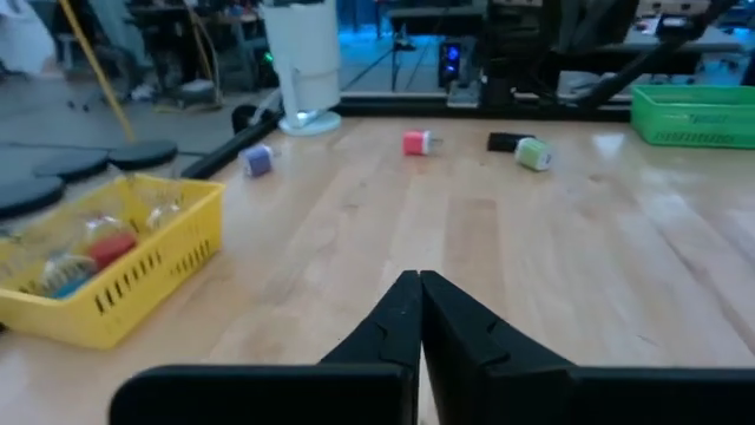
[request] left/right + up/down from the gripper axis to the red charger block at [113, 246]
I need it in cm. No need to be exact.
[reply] Move 22 centimeters to the left and 7 centimeters down.
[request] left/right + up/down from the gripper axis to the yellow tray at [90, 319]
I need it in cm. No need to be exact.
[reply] The in-plane displacement from the gripper axis to the yellow tray at [90, 319] amounts to 19 centimeters to the left and 8 centimeters down.
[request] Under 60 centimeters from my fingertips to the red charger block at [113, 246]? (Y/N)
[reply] Y
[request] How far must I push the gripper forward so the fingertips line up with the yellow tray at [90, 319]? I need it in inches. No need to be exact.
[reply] I'd say 4 inches.
